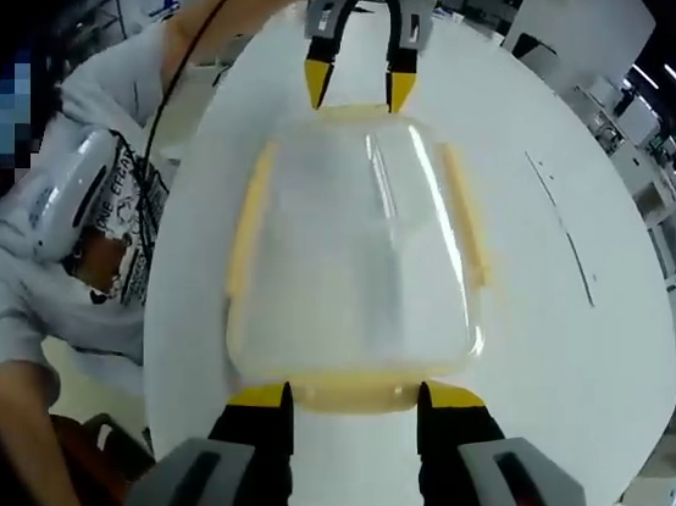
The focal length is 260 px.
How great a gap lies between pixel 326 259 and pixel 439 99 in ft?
1.297

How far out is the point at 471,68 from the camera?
532 millimetres

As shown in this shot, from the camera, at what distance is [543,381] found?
191 millimetres

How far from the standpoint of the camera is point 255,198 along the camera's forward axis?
0.883ft

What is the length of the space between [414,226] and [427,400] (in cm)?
20.6

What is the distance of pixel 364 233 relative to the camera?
25.6 centimetres

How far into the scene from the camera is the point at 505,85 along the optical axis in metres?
0.519

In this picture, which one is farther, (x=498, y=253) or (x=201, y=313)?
(x=498, y=253)

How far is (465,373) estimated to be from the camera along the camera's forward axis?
198 mm

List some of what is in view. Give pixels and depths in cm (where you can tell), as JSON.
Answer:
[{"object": "yellow latch", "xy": [354, 391], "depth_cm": 11.0}, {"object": "person", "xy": [75, 255]}]

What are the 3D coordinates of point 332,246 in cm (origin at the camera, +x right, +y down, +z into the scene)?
(-0.5, -0.6, 24.7)

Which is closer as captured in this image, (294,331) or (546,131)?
(294,331)

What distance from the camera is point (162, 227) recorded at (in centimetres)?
25.0

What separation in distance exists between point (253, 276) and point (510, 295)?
0.885 feet

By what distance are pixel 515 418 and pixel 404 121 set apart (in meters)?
0.419

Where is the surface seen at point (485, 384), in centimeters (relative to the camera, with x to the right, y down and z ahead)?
(14.0, 12.4, 19.3)

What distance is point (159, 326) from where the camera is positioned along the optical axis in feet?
0.665

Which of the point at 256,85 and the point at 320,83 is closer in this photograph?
the point at 320,83
